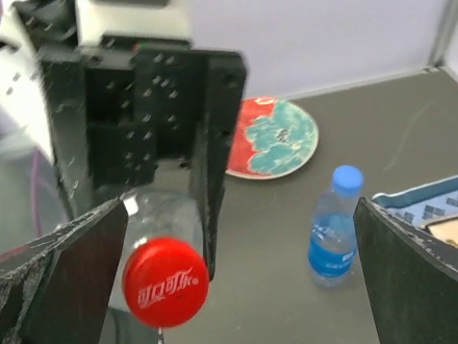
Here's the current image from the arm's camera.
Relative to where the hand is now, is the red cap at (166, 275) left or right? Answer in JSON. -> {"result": "left"}
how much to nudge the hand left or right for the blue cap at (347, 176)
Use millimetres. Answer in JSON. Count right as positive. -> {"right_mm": 110}
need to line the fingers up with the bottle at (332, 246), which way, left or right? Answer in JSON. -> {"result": "right"}
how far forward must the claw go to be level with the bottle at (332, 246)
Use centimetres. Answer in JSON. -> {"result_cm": 16}
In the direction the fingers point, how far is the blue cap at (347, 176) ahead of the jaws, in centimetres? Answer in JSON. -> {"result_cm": 19}
